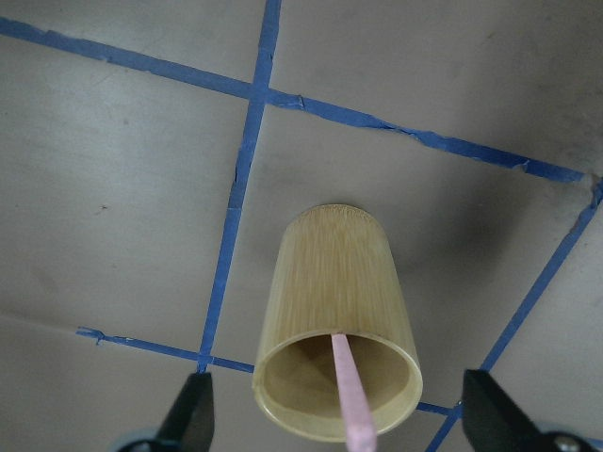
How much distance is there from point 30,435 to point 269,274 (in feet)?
1.123

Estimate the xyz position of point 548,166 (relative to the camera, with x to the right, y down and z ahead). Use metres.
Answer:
(0.158, -0.037, 0.285)

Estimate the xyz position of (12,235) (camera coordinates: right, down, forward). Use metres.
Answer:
(-0.226, 0.010, 0.333)

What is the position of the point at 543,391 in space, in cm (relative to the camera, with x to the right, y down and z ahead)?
(21.0, 15.0, 38.6)

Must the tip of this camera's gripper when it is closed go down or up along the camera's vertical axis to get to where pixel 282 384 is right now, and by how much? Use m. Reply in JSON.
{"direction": "down", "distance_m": 0.030}

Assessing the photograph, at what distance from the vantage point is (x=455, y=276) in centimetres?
33.1

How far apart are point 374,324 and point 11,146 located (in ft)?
0.888

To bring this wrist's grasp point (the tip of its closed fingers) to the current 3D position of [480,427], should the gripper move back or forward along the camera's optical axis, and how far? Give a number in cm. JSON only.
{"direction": "back", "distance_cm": 2.8}

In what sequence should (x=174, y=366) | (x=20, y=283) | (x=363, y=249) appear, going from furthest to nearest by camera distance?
1. (x=174, y=366)
2. (x=20, y=283)
3. (x=363, y=249)

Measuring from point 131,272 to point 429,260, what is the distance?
231 mm

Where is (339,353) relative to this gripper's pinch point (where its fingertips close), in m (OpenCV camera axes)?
(0.002, -0.009, 0.010)

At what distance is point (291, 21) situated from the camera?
0.250m

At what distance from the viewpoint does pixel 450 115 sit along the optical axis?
0.272 m

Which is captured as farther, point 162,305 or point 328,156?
point 162,305

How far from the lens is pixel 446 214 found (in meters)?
0.305

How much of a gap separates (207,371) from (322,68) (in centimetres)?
28.2

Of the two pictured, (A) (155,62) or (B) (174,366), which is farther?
(B) (174,366)

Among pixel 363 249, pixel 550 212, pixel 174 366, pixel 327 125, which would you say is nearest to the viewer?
pixel 363 249

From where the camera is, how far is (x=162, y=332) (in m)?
0.374

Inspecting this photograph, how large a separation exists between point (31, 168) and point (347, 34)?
233 millimetres

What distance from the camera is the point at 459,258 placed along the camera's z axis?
0.323m

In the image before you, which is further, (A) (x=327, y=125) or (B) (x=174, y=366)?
(B) (x=174, y=366)

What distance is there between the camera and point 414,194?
0.982 ft

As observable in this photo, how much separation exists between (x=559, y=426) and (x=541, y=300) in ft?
0.518

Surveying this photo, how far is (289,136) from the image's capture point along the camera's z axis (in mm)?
283

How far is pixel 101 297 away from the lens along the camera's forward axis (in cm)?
35.8

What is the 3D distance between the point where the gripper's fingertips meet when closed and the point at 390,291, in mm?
86
